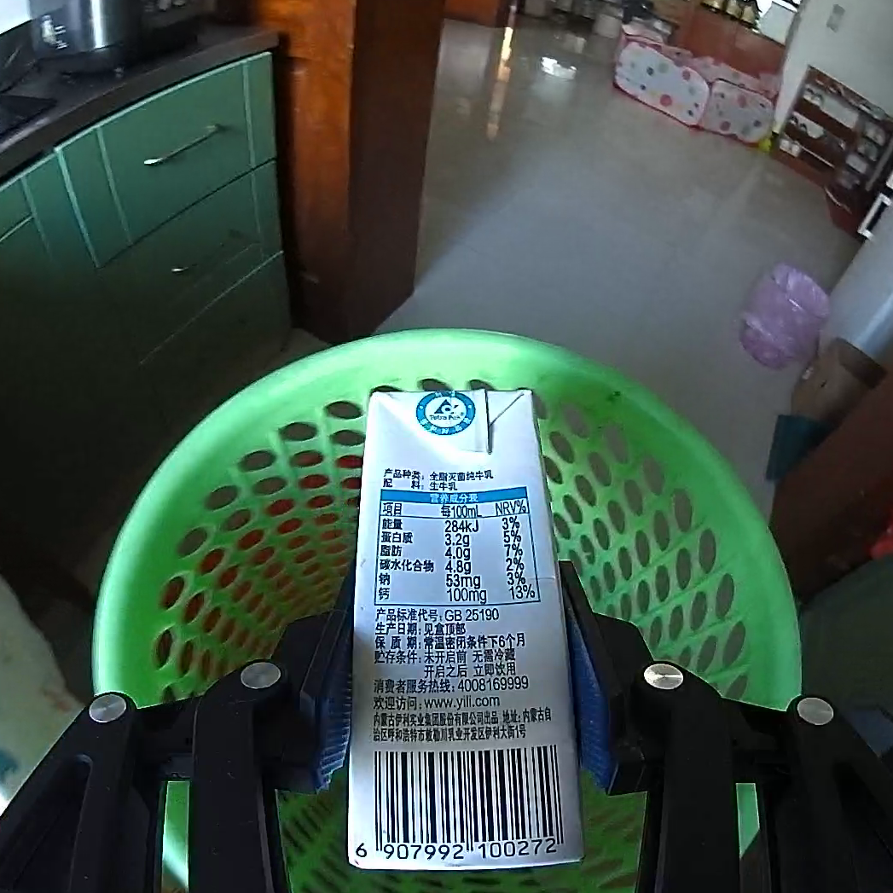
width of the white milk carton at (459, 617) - 4.0 centimetres.
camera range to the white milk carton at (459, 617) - 9.4 centimetres.
